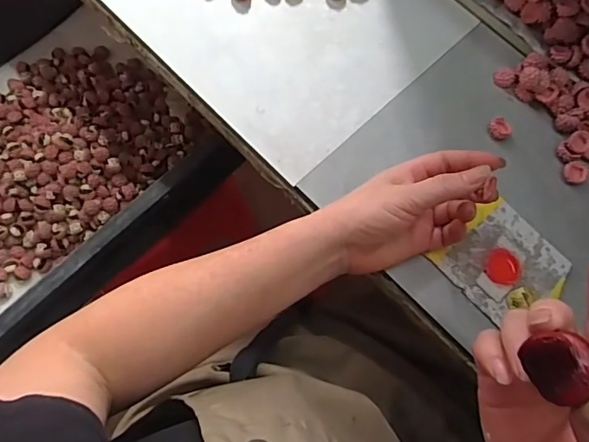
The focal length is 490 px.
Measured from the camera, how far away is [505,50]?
0.471m

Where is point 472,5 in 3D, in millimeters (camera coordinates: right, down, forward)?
(178, -216, 483)

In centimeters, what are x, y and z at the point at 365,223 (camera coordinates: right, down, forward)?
(5.1, 0.2, 34.5)

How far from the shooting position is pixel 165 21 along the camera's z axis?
46.4 centimetres

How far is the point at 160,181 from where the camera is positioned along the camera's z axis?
601mm

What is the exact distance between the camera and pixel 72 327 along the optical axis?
1.018 ft

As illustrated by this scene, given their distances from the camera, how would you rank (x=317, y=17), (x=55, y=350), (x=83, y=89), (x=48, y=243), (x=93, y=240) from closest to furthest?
(x=55, y=350) < (x=317, y=17) < (x=93, y=240) < (x=48, y=243) < (x=83, y=89)

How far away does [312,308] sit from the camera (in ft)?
1.918

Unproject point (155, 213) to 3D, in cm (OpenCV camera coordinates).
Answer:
(-20.0, -1.1, 70.1)

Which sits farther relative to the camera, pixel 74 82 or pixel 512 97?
pixel 74 82

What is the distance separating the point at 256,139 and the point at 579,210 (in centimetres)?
29.2

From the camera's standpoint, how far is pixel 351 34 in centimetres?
47.6

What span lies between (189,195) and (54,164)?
18.4 cm

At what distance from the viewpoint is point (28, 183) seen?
26.49 inches

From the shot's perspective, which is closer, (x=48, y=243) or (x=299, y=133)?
(x=299, y=133)

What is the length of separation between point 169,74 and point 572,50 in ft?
1.235

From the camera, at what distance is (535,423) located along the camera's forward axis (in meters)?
0.274

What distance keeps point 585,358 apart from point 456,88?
30.9cm

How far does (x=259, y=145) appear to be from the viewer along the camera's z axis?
42.6 centimetres

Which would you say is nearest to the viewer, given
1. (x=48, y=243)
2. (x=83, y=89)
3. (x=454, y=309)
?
(x=454, y=309)

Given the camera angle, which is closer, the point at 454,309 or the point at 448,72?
the point at 454,309

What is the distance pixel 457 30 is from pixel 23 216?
592 millimetres

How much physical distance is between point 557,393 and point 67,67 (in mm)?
768
